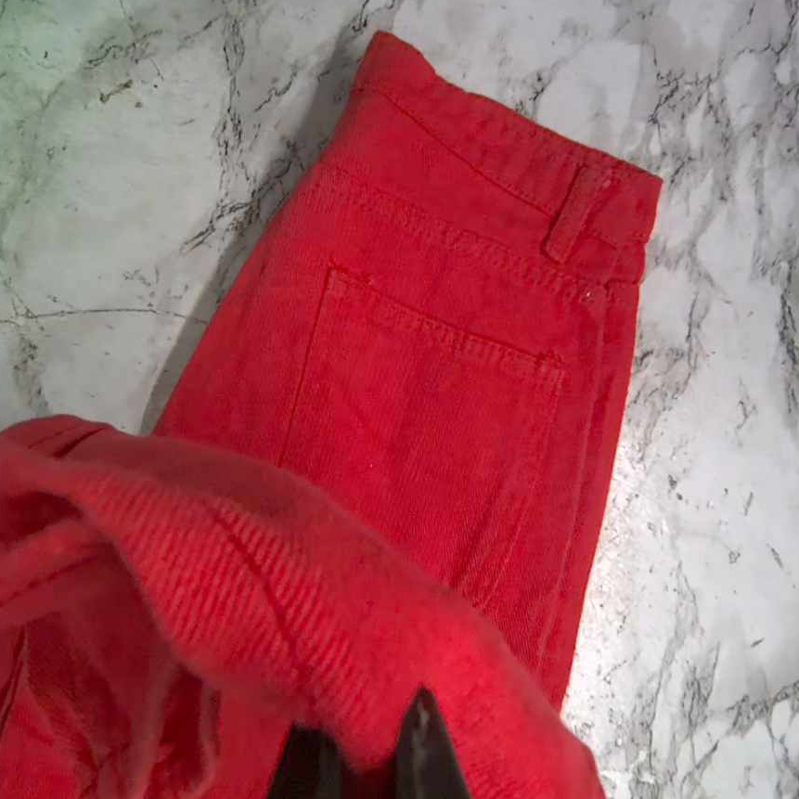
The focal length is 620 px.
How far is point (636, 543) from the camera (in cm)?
31.1
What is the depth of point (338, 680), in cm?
7.3
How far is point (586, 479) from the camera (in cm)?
30.5
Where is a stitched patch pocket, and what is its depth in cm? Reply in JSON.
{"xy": [418, 433], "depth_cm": 29.1}
